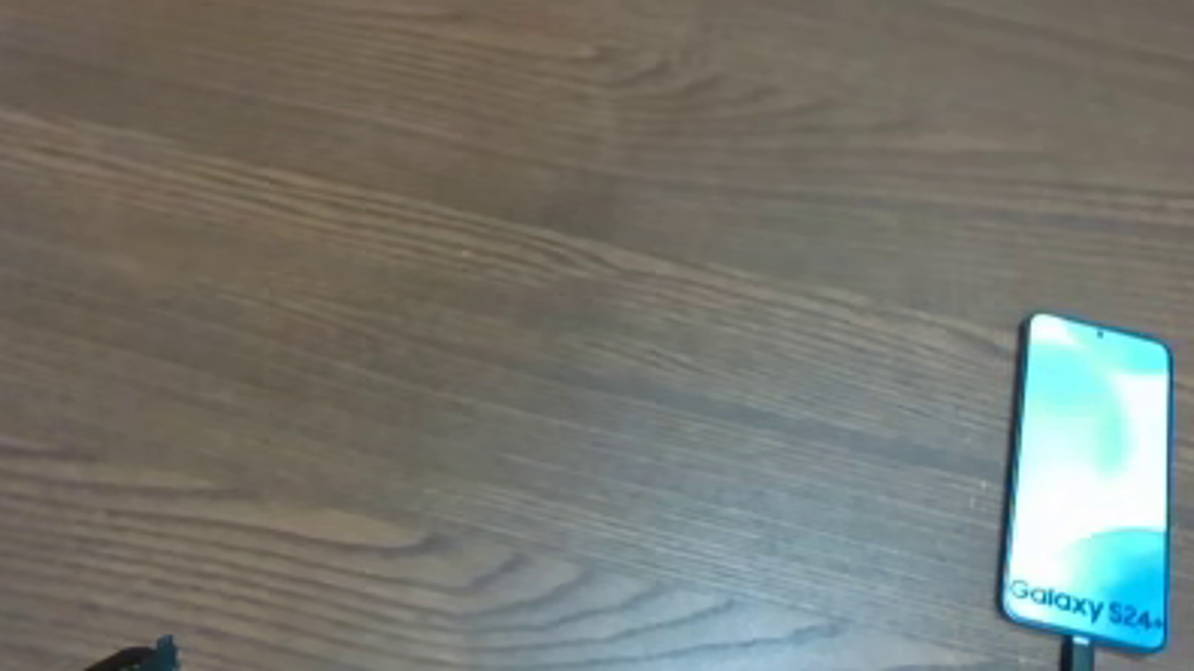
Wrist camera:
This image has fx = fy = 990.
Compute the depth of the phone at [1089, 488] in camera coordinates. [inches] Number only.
18.1
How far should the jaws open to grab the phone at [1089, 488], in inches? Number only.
3.0
